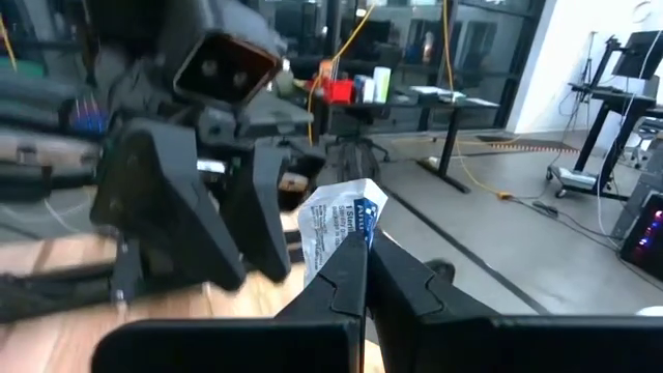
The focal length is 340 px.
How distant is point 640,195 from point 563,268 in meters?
0.846

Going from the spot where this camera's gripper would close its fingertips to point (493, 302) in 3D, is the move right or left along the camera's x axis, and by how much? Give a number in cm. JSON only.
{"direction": "right", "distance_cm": 79.5}

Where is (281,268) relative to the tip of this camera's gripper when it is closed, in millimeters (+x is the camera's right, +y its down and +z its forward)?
(-36, 19, 42)

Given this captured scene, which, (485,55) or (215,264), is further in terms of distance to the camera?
(485,55)

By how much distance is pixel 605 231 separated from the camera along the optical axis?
8.351 feet

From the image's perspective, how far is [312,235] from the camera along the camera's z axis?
0.119 m

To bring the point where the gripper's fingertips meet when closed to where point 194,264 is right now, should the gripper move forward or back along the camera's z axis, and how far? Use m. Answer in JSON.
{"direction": "forward", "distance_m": 0.031}

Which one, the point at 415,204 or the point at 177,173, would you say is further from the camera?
the point at 415,204

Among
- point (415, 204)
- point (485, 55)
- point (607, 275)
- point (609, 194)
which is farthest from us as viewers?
point (485, 55)

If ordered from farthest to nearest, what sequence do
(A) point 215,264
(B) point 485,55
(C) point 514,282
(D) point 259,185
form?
(B) point 485,55
(C) point 514,282
(D) point 259,185
(A) point 215,264

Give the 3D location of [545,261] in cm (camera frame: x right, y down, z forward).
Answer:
(132.0, 48.0, 211.9)

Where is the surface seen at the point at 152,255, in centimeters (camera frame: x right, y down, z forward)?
(-25.8, 9.6, 46.4)

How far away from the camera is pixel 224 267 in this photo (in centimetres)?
13.4

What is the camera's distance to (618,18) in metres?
3.966

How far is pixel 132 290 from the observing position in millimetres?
450

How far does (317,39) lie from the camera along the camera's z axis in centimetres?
316.5

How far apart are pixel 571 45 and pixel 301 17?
134.79 inches

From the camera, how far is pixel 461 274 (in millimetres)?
1912

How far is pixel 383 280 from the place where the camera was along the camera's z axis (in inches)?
3.08

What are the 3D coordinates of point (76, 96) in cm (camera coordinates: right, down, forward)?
(-10.6, -3.6, 13.4)

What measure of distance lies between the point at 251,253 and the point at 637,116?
3.557 meters

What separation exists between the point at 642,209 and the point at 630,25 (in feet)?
10.344

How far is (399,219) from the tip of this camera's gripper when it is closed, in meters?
2.339

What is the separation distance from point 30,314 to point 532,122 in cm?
521.0

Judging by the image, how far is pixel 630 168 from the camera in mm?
3557

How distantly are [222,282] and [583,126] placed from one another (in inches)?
199.02

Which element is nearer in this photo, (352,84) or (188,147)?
(188,147)
